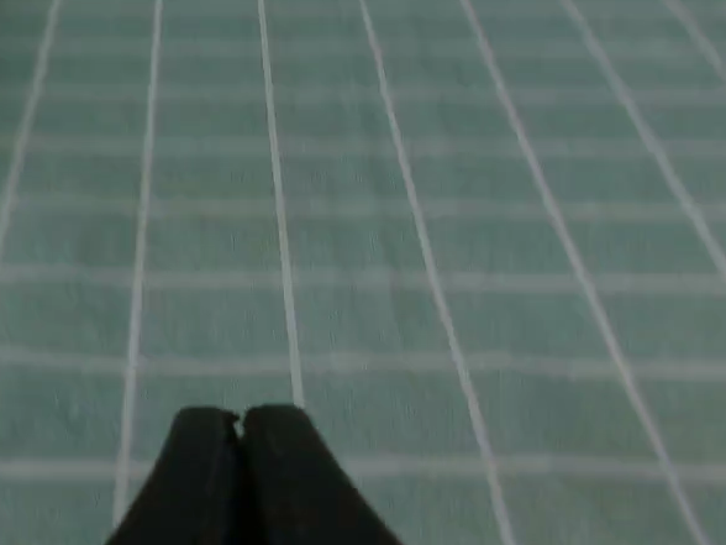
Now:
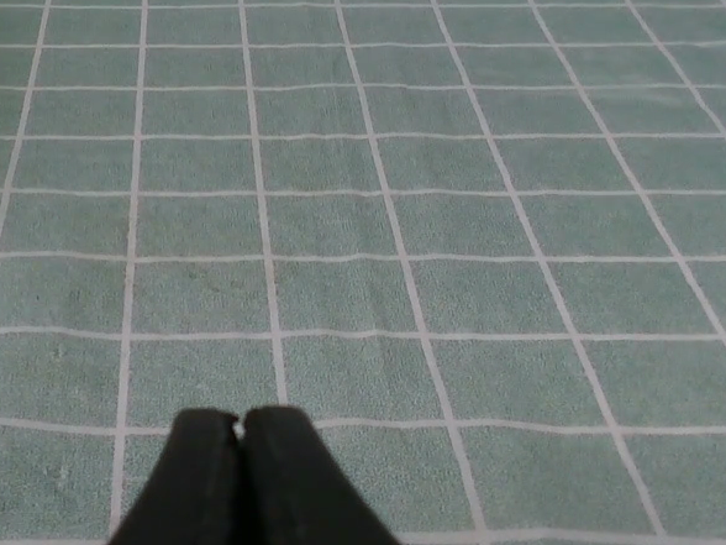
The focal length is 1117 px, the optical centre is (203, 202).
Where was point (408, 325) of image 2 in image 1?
[418, 269]
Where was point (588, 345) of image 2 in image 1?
[598, 288]
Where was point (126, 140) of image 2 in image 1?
[141, 97]
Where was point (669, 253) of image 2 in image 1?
[682, 205]
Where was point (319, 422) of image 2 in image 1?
[328, 359]
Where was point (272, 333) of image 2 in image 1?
[283, 276]
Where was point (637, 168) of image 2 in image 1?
[653, 127]
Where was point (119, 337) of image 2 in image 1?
[131, 280]
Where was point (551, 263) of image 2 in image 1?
[563, 214]
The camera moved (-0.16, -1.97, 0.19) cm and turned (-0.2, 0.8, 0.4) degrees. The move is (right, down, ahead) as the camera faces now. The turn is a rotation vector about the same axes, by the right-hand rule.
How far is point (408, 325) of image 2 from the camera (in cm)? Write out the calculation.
Match in image 1: (418, 269)
Lens distortion: small
With the camera's turn undone = (418, 269) rotated by (0.2, -0.8, -0.4) degrees = (402, 263)
Shift in y = 263 − 325 = -62 px
Pixels from centre = 263 − 202 = 61 px
Depth = (focal length × move down − pixels from centre × move ahead) / shift = (1117 × (-1.97) − 61 × 0.19) / (-62) = (-2200.49 − 11.59) / (-62) = -2212.08 / (-62) = 35.7 cm
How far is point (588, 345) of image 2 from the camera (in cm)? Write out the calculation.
Match in image 1: (598, 288)
Lens distortion: small
With the camera's turn undone = (598, 288) rotated by (0.2, -0.8, -0.4) degrees = (581, 281)
Shift in y = 281 − 345 = -64 px
Pixels from centre = 281 − 202 = 79 px
Depth = (focal length × move down − pixels from centre × move ahead) / shift = (1117 × (-1.97) − 79 × 0.19) / (-64) = (-2200.49 − 15.01) / (-64) = -2215.5 / (-64) = 34.6 cm
